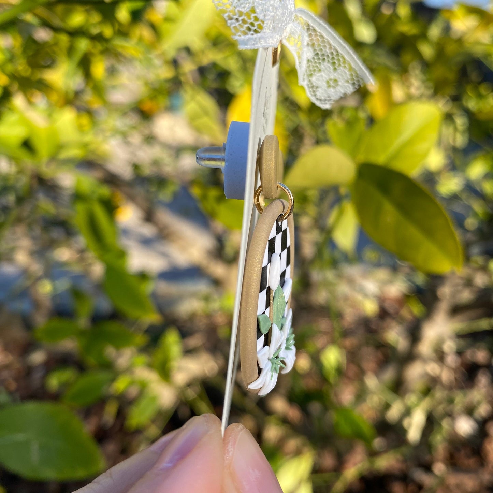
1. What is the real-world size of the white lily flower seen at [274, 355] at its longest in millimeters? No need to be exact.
14 millimeters
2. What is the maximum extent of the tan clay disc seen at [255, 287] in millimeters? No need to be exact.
27 millimeters
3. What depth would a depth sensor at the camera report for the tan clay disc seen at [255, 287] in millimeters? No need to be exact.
86 millimeters
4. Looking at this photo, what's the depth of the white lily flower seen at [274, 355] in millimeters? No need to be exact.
96 millimeters
